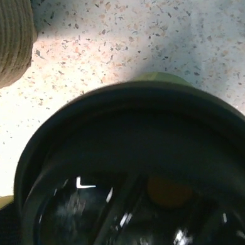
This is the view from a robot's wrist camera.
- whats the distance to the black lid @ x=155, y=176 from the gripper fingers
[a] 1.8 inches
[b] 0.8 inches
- a
